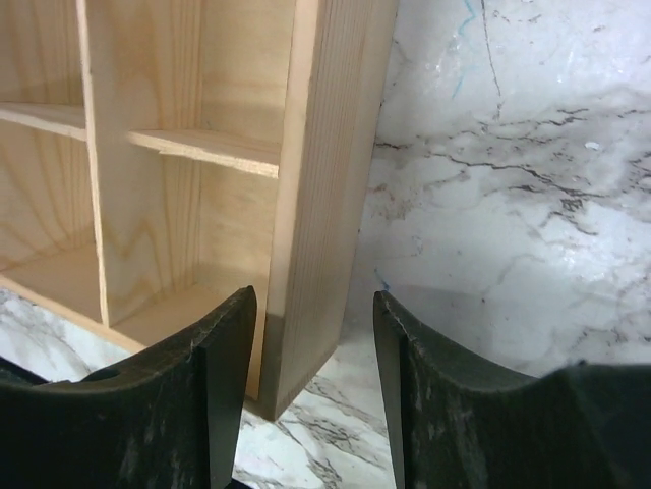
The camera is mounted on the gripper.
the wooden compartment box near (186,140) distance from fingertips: 7.2 cm.
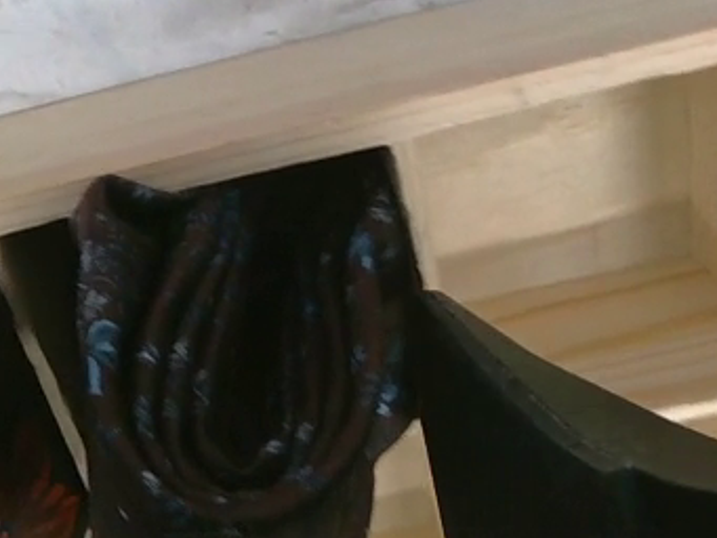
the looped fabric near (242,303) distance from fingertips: 1.3 cm.
